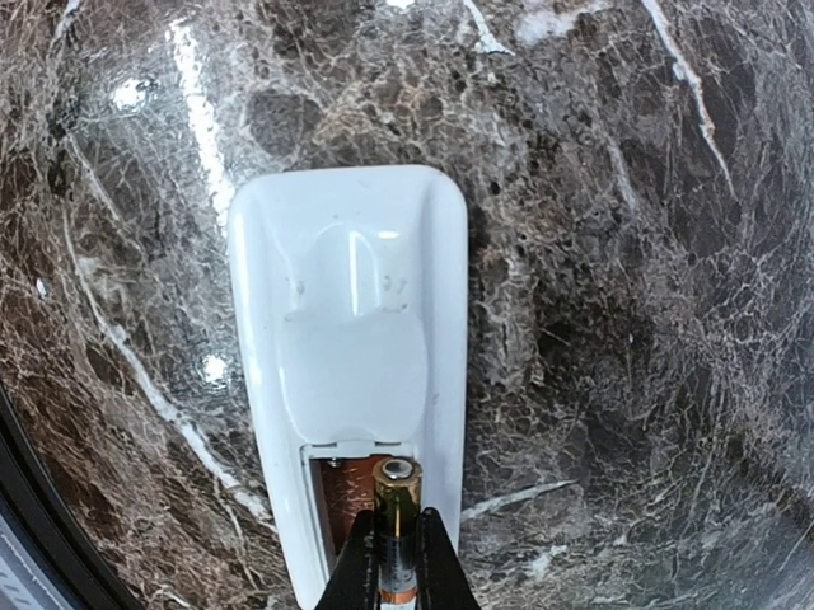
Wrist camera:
Query: Tell me whether the hand should shift up or down, as the wrist camera sees it, to point at the battery at 397,475.
(A) down (B) up
Result: B
Query: Could you estimate how far the battery at 397,475 is from the camera?
(A) 15 centimetres (B) 9 centimetres
Result: B
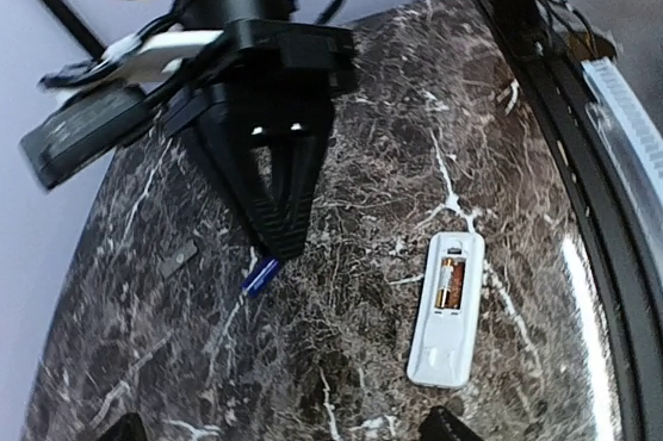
Query: Could you estimate how far the white remote control at 448,308 is from the camera?
(A) 29 centimetres (B) 17 centimetres
Result: A
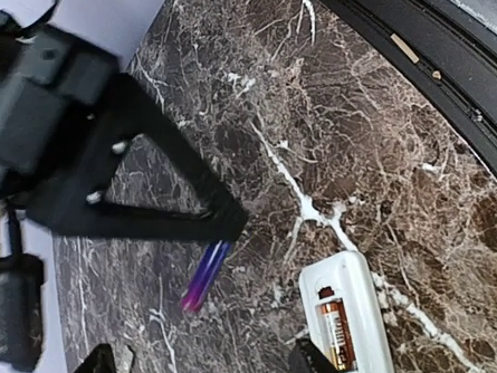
Query: Could you estimate how far the battery at 342,355 is from the camera?
(A) 19 centimetres (B) 91 centimetres (C) 54 centimetres (D) 32 centimetres
Result: A
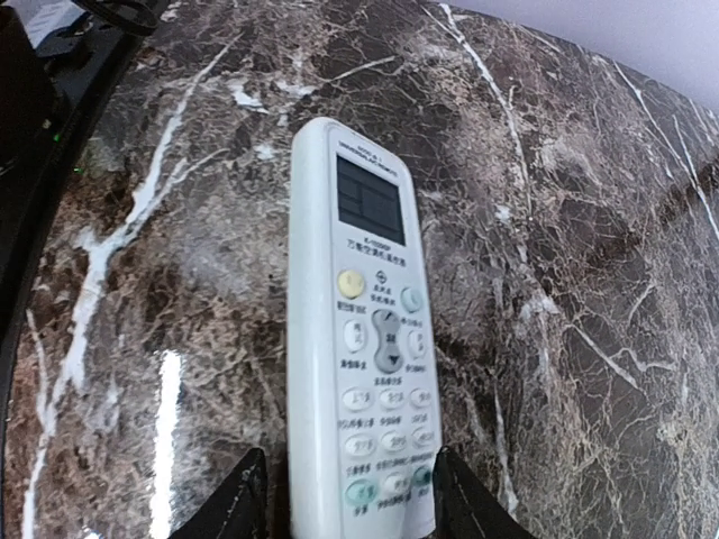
Query: Could you estimate how far the remote at 363,393 is from the camera?
(A) 36 centimetres (B) 72 centimetres (C) 18 centimetres (D) 9 centimetres
Result: D
